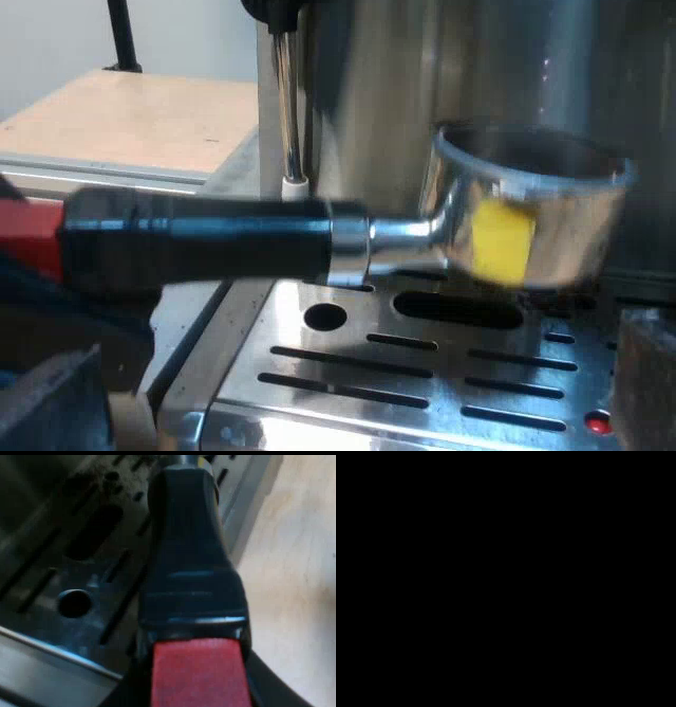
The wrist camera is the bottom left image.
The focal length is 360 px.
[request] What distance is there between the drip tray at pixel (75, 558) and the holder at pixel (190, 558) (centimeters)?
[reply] About 13.8 cm.
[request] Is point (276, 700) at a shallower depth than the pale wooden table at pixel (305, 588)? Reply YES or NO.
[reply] YES.
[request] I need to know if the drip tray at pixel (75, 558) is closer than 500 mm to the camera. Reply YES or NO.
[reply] YES.
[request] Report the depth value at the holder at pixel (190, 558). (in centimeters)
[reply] About 9.7 cm.
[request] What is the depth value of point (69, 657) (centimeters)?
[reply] About 17.7 cm.
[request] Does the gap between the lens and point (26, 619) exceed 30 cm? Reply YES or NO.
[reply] NO.
